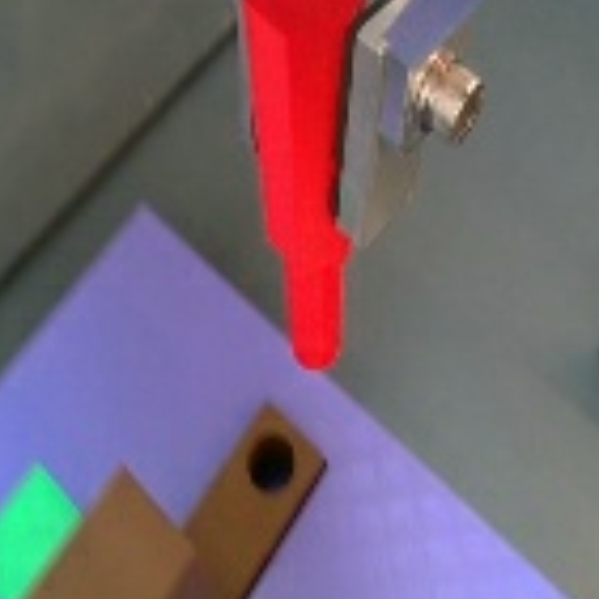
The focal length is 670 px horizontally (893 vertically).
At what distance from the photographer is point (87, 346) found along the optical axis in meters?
0.29

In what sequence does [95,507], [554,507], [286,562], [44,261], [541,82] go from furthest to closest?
1. [541,82]
2. [44,261]
3. [554,507]
4. [286,562]
5. [95,507]

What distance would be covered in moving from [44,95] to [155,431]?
17.9cm

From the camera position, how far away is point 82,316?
11.86 inches

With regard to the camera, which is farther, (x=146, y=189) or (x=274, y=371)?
(x=146, y=189)

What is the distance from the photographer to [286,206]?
13.7cm

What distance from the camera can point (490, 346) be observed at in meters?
0.35

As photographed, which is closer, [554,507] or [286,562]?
[286,562]

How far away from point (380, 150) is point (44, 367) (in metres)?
0.22

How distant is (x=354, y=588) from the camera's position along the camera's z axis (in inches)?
10.01

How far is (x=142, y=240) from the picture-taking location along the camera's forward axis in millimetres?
317

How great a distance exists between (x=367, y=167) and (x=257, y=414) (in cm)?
16.3

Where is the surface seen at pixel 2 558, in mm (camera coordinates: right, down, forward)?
(-93, 61, 204)

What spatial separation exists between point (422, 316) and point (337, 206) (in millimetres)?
231

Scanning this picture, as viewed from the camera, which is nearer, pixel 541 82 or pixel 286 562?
pixel 286 562

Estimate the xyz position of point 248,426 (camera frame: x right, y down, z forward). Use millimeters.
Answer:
(-21, 39, 269)

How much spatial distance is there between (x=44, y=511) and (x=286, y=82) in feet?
0.48

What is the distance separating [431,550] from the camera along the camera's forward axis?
0.851ft

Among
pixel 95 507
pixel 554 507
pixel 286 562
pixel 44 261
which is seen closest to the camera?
pixel 95 507

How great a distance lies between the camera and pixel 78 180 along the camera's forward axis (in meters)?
0.39

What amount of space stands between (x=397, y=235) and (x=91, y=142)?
0.18m

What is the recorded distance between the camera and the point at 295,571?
10.12 inches

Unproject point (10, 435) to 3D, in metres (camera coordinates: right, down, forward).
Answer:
(-0.123, 0.043, 0.279)
